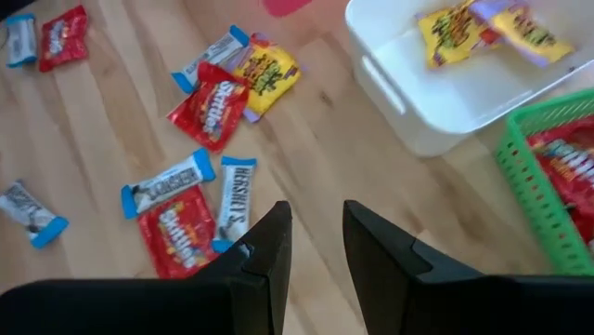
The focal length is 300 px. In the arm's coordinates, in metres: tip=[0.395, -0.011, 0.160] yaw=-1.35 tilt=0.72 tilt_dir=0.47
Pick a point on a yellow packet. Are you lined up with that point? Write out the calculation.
Yellow packet: pixel (264, 69)
Spot straight below the gripper: (348, 247)
Error right in the picture ~ -0.073 m
Error up in the picture ~ 0.174 m
Picture right, in the arm's axes = (cos(yaw), sin(yaw)) = (cos(-1.35), sin(-1.35)) = (0.219, -0.976)
Picture up, in the arm's axes = (-sin(yaw), cos(yaw)) = (0.976, 0.219)
Move = error right * picture right + error up * picture up = -0.073 * (0.219, -0.976) + 0.174 * (0.976, 0.219) = (0.154, 0.109) m
Target = tip + move = (0.395, -0.011) + (0.154, 0.109) = (0.549, 0.098) m
Distance to move = sqrt(0.154**2 + 0.109**2) = 0.189 m
Lined up (within 0.02 m)? 0.189 >= 0.02, so no
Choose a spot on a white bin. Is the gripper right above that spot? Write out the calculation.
White bin: pixel (446, 111)
Spot straight below the gripper: (348, 247)
Error right in the picture ~ 0.095 m
Error up in the picture ~ 0.118 m
Picture right, in the arm's axes = (cos(yaw), sin(yaw)) = (cos(-1.35), sin(-1.35)) = (0.219, -0.976)
Picture up, in the arm's axes = (-sin(yaw), cos(yaw)) = (0.976, 0.219)
Move = error right * picture right + error up * picture up = 0.095 * (0.219, -0.976) + 0.118 * (0.976, 0.219) = (0.136, -0.067) m
Target = tip + move = (0.395, -0.011) + (0.136, -0.067) = (0.531, -0.078) m
Distance to move = sqrt(0.136**2 + (-0.067)**2) = 0.152 m
Lined up (within 0.02 m)? 0.152 >= 0.02, so no
